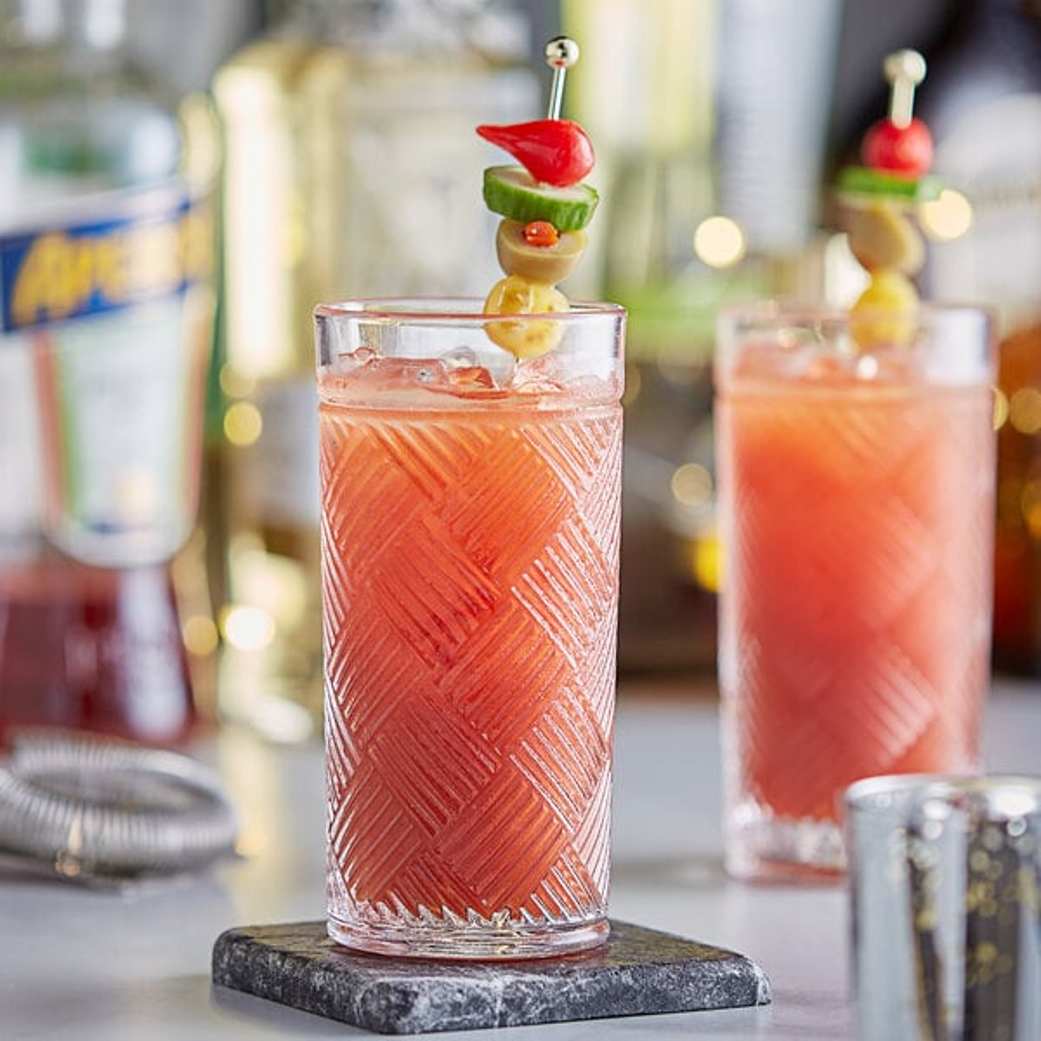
What's the depth to the cucumber slice garnish at (x=538, y=198)?
Approx. 899 mm

Please compute the straight-line distance between the cucumber slice garnish at (x=538, y=198) and the gray marble coaster at (x=484, y=984).
Approx. 177 mm

Depth estimate for the orange-red drink at (x=467, y=630), please.
Approx. 899 mm

Between the skewered garnish at (x=536, y=214) and the spot at (x=739, y=759), which is nearer the lens?
The skewered garnish at (x=536, y=214)

For this image, determine the depth of the gray marble coaster at (x=484, y=984).
Approx. 878 mm

I'd like the distance from the camera to the green olive at (x=536, y=255).
Approx. 901 mm

How far is the spot at (x=910, y=455) from me, looking through this camera?
Approx. 1061 mm

